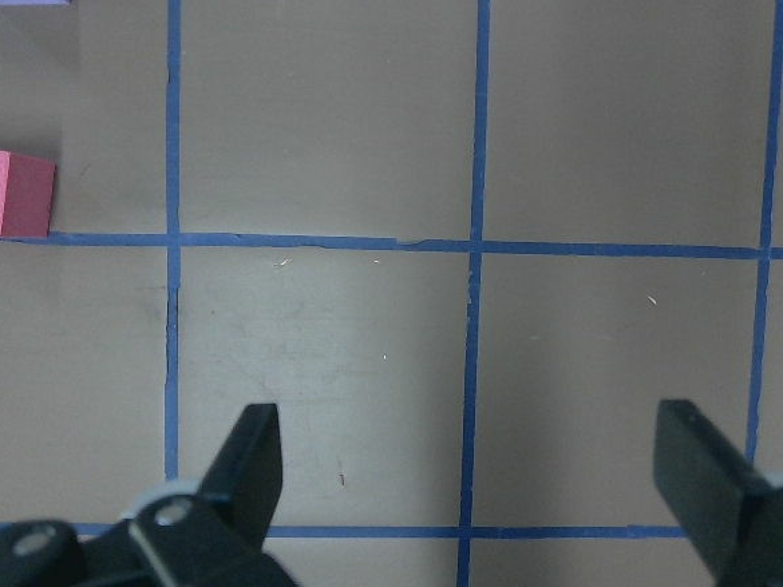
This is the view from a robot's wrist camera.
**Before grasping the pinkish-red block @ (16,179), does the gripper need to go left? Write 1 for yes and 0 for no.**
1

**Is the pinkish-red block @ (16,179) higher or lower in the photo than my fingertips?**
higher

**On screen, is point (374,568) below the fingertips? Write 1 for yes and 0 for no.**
1

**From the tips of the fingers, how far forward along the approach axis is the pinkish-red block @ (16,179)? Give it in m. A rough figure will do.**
0.29 metres

